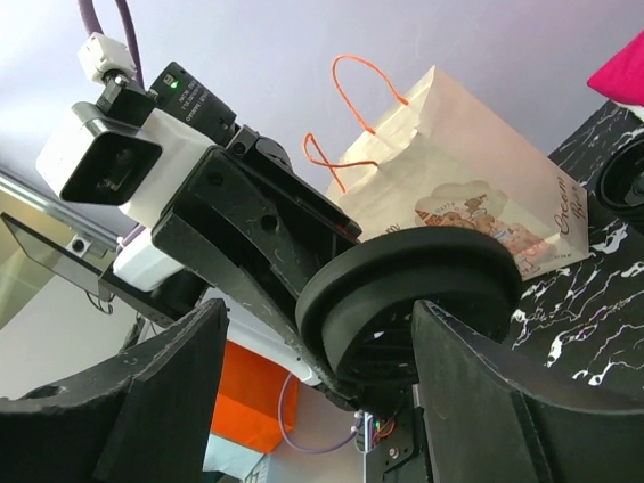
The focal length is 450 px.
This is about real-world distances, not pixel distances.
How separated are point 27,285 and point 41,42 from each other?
10.279 feet

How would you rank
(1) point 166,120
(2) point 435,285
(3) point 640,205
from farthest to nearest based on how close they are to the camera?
(3) point 640,205, (1) point 166,120, (2) point 435,285

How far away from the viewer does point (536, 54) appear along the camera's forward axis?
0.683m

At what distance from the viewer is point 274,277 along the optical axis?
22.8 cm

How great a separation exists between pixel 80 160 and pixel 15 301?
12.776ft

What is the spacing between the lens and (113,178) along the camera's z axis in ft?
0.694

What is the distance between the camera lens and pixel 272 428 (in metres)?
0.946

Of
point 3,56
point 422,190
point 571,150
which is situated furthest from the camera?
point 3,56

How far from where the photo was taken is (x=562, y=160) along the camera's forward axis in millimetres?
667

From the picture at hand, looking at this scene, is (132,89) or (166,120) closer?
(132,89)

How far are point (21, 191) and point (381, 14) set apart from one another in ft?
2.395

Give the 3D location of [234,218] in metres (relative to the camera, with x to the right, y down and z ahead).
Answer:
(-0.042, -0.011, 0.213)

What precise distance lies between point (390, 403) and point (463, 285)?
1.850 feet

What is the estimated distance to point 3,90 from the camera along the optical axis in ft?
2.526

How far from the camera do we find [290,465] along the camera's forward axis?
0.868 meters

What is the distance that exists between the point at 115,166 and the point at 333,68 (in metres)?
0.567

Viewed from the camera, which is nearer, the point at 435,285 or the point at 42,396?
the point at 42,396

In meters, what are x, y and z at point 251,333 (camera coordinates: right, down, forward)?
(-0.096, 0.124, 0.604)

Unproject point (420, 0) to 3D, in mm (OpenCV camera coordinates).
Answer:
(145, -356, 659)

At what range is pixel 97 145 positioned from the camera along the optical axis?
0.633 feet

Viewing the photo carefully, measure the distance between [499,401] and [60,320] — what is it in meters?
2.164

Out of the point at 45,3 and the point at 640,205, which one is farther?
the point at 45,3

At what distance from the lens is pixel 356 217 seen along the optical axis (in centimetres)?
57.2
